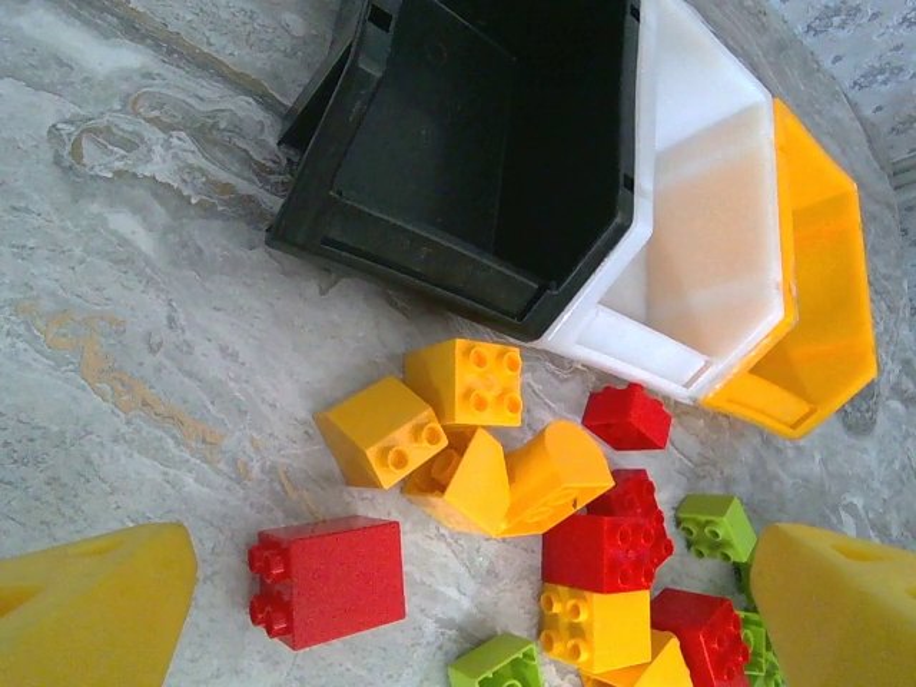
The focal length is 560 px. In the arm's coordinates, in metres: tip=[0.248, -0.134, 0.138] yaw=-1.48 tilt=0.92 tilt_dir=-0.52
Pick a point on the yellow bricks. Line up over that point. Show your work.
Yellow bricks: at (480, 481)
Where the gripper would land: (248, 523)
Offset right in the picture: about 0.075 m
Offset up in the picture: about 0.015 m
Picture right, in the arm's axes = (cos(yaw), sin(yaw)) = (cos(-1.48), sin(-1.48)) = (0.091, -0.996)
Picture up, in the arm's axes = (-sin(yaw), cos(yaw)) = (0.996, 0.091)
Move = offset right * picture right + offset up * picture up = 0.075 * (0.091, -0.996) + 0.015 * (0.996, 0.091) = (0.022, -0.073) m
New position = tip + move = (0.248, -0.134) + (0.022, -0.073) = (0.270, -0.207) m
Length of the move = sqrt(0.022^2 + (-0.073)^2) = 0.076 m
Lined up before moving (within 0.02 m)? 0.076 >= 0.02, so no
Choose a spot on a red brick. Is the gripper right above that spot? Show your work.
Red brick: at (327, 580)
Where the gripper would land: (248, 523)
Offset right in the picture: about 0.016 m
Offset up in the picture: about -0.015 m
Picture right, in the arm's axes = (cos(yaw), sin(yaw)) = (cos(-1.48), sin(-1.48)) = (0.091, -0.996)
Picture up, in the arm's axes = (-sin(yaw), cos(yaw)) = (0.996, 0.091)
Move = offset right * picture right + offset up * picture up = 0.016 * (0.091, -0.996) + (-0.015) * (0.996, 0.091) = (-0.013, -0.017) m
New position = tip + move = (0.248, -0.134) + (-0.013, -0.017) = (0.235, -0.151) m
Length of the move = sqrt((-0.013)^2 + (-0.017)^2) = 0.021 m
Lined up (within 0.02 m)? 0.021 >= 0.02, so no
